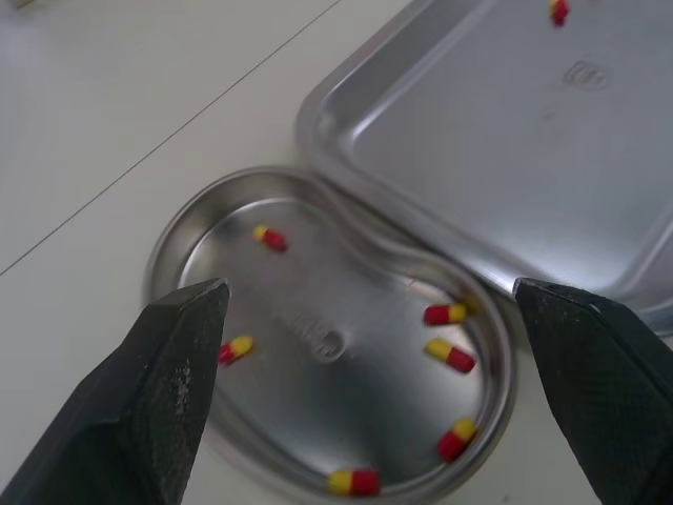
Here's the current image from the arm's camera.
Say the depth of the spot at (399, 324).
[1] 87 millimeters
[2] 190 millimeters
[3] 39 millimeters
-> [2] 190 millimeters
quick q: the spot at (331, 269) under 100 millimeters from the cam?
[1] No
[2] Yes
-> [1] No
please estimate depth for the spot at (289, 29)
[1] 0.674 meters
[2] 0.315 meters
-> [2] 0.315 meters
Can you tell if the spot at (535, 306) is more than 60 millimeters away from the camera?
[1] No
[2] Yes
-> [2] Yes
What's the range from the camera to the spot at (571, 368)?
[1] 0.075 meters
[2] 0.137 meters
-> [1] 0.075 meters
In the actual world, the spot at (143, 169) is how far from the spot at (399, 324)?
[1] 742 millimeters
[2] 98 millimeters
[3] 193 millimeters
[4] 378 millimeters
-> [3] 193 millimeters
